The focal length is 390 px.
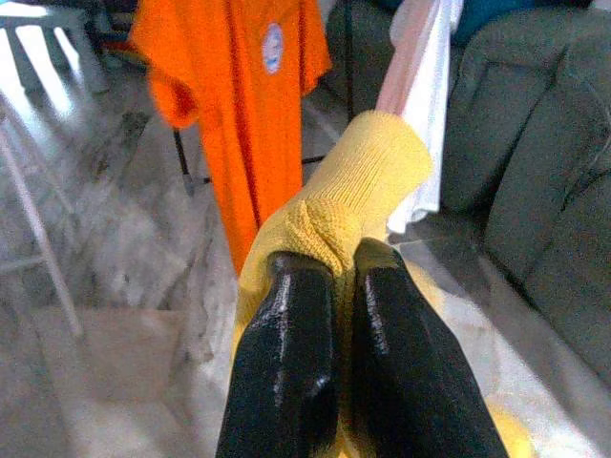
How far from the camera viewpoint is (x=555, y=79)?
0.715 metres

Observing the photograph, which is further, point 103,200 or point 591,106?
point 103,200

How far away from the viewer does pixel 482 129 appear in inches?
34.46

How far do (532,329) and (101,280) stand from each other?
3.320 feet

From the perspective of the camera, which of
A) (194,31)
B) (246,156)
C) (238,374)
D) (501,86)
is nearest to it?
(238,374)

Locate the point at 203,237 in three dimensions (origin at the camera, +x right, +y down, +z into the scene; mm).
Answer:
(-268, 18, 995)

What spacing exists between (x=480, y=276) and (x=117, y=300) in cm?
88.6

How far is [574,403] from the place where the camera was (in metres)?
0.803

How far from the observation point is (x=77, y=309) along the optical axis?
0.827 meters

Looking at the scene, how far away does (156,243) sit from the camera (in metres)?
0.965

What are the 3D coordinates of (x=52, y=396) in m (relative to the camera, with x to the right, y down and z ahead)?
(-0.470, 0.306, 0.706)

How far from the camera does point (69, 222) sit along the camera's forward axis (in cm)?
98.0

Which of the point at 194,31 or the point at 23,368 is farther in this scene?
the point at 23,368

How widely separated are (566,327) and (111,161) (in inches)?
49.45

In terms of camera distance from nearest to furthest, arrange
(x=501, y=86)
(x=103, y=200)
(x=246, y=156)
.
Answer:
(x=246, y=156)
(x=501, y=86)
(x=103, y=200)

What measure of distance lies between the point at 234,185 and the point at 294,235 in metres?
0.567

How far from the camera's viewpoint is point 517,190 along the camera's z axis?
814 mm

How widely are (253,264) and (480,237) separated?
3.734ft

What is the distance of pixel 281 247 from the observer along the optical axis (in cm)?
8.2

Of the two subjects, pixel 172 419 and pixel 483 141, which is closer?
pixel 172 419

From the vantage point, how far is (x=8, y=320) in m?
0.791

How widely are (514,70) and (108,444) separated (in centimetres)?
104.3

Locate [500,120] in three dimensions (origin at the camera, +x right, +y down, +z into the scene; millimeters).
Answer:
(419, -238, 834)
